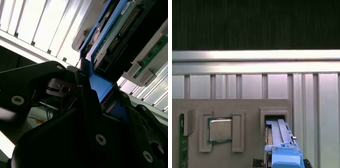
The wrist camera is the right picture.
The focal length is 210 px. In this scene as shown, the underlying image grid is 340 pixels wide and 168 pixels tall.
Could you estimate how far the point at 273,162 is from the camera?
122 mm

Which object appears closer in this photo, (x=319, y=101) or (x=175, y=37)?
(x=319, y=101)

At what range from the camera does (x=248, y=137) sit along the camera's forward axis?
1.052 feet

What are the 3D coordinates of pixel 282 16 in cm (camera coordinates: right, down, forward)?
(14.1, -36.2, 113.0)

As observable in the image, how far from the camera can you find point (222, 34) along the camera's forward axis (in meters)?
1.137

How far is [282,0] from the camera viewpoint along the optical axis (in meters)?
1.132

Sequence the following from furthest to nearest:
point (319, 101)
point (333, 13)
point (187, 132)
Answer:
point (333, 13), point (319, 101), point (187, 132)

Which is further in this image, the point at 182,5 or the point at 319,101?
the point at 182,5

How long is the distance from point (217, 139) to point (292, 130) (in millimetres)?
112

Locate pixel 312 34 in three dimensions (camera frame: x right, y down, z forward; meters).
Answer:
(0.304, -0.269, 1.125)

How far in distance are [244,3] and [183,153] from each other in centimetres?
98.4

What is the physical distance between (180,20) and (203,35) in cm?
14.7

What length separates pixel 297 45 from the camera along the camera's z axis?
112.6 cm

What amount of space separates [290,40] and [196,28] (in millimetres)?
509

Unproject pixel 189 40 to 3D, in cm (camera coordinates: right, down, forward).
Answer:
(-35.0, -23.3, 114.2)

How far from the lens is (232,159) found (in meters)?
0.322

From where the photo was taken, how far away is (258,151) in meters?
0.320

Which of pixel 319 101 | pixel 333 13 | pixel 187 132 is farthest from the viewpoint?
pixel 333 13

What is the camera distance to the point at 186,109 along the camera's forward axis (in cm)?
32.4

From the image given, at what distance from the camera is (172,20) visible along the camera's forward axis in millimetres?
1148

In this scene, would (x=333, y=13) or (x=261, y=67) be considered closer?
(x=261, y=67)

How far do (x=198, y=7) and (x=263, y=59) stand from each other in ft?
3.115

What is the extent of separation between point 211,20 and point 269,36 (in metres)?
0.321
